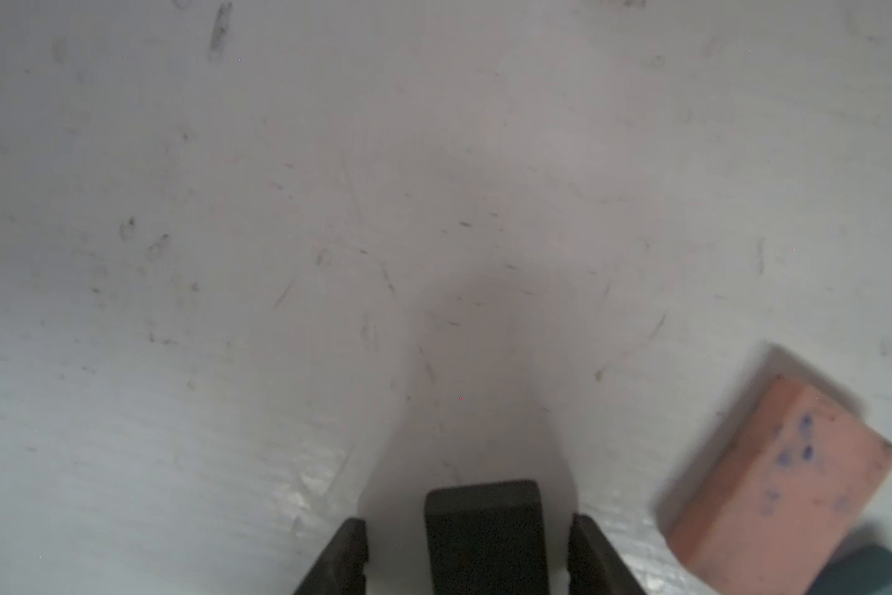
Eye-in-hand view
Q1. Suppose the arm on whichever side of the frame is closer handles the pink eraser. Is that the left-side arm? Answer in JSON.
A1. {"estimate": "no"}

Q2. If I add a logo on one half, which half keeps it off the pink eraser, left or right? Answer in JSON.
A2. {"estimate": "left"}

